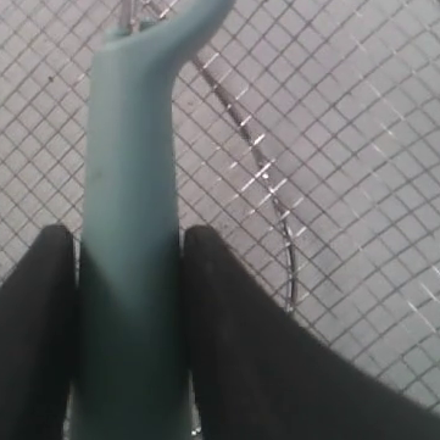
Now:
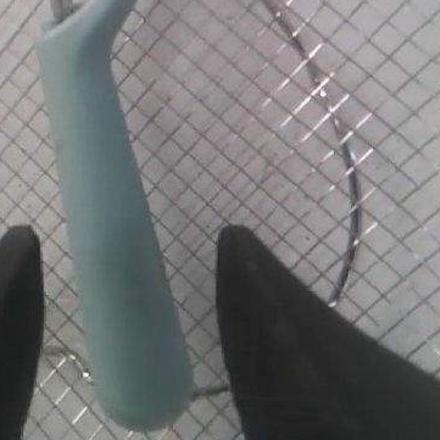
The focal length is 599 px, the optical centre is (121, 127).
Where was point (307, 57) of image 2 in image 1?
[252, 144]
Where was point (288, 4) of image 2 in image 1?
[237, 98]
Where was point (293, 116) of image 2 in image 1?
[239, 194]
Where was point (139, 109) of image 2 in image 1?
hidden
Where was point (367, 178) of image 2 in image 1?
[301, 252]
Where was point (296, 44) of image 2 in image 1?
[244, 132]
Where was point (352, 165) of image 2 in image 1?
[289, 240]
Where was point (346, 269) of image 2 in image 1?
hidden
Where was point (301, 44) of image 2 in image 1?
[248, 133]
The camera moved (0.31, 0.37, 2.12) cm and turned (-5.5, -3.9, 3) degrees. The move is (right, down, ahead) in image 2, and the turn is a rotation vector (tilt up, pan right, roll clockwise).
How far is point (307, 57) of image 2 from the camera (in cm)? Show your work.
Same point in image 1: (252, 144)
Lens distortion: small
Corrected for the turn = (252, 144) rotated by (5.5, 3.9, -3) degrees = (295, 78)
Parallax in y = 78 - 57 = 21 px
Pixels from centre = 78 - 127 = -49 px
Depth = (focal length * move down - pixels from centre * move ahead) / parallax = (599 * 0.37 - (-49) * 2.12) / 21 = (221.63 - (-103.88)) / 21 = 325.51 / 21 = 15.5 cm
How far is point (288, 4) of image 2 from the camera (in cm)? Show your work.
Same point in image 1: (237, 98)
Lens distortion: small
Corrected for the turn = (237, 98) rotated by (5.5, 3.9, -3) degrees = (278, 32)
Parallax in y = 32 - 4 = 28 px
Pixels from centre = 32 - 127 = -95 px
Depth = (focal length * move down - pixels from centre * move ahead) / parallax = (599 * 0.37 - (-95) * 2.12) / 28 = (221.63 - (-201.4)) / 28 = 423.03 / 28 = 15.1 cm
